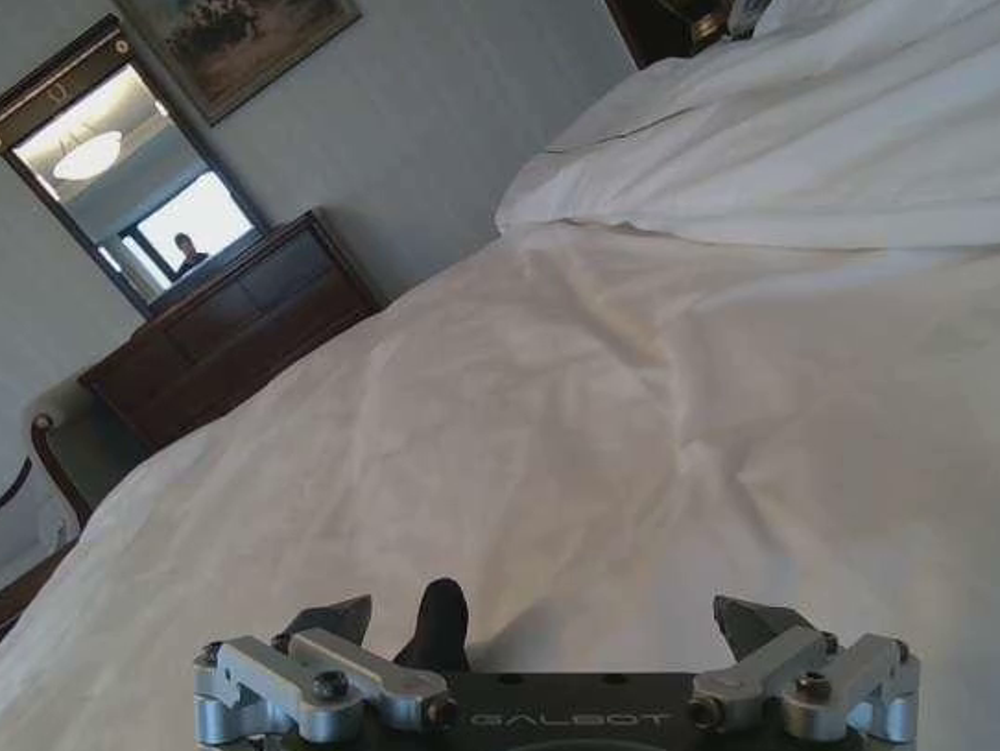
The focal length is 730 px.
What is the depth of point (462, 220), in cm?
337.8
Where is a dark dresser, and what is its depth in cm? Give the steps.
Position in the image: (290, 292)
Endpoints: (115, 412), (346, 256)
Size in the image = sqrt((346 - 115)**2 + (412 - 256)**2) = 279 px
True size ~ 114.7 cm
Depth = focal length * true size / size in the image = 730 * 114.7 / 279 = 300.1 cm
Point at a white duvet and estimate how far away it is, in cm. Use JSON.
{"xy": [606, 425], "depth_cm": 49.9}
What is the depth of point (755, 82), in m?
0.721
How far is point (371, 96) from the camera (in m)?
3.145
